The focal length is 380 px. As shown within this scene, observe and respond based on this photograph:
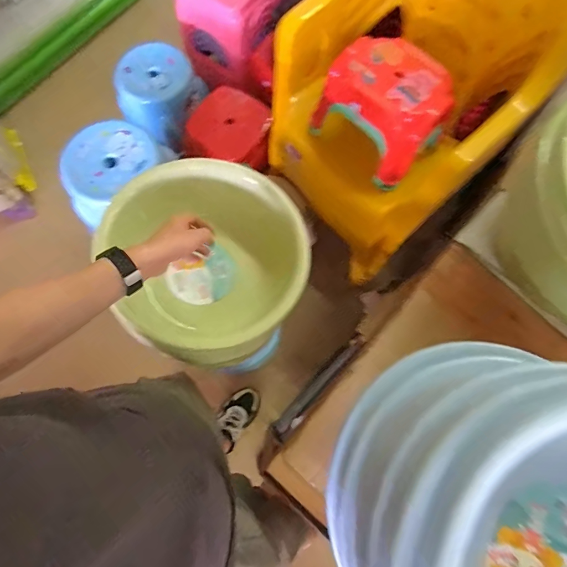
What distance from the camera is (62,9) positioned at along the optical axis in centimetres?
172.0

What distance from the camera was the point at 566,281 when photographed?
2.228 feet

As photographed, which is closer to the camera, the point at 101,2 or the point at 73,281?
the point at 73,281

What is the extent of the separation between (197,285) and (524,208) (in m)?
0.636

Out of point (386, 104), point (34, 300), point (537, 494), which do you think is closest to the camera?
point (537, 494)

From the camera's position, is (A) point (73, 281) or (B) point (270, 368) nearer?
(A) point (73, 281)

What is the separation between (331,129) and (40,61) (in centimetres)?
147.6

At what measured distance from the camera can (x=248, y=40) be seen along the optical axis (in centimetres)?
130.0

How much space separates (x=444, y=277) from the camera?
2.337 feet

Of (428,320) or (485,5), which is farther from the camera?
(485,5)

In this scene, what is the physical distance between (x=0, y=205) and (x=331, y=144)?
1.288 meters

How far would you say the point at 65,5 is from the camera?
5.622ft

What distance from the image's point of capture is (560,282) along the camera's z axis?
683 mm

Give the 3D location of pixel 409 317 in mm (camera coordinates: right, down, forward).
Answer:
(226, 61, 683)

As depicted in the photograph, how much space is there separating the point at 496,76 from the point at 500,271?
52.2cm

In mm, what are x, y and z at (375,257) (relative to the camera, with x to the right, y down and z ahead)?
(272, -77, 1134)

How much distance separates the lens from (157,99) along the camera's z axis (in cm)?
127.6

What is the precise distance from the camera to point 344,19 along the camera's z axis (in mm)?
944

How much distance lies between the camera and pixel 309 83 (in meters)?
0.988

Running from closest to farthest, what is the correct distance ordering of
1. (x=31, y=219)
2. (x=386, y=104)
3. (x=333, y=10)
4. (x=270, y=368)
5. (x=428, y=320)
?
(x=428, y=320), (x=386, y=104), (x=333, y=10), (x=270, y=368), (x=31, y=219)

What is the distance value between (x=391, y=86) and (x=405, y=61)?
97 mm

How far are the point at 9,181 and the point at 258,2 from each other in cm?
108.6

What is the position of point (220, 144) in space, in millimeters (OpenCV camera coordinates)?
(-209, -457, 1259)
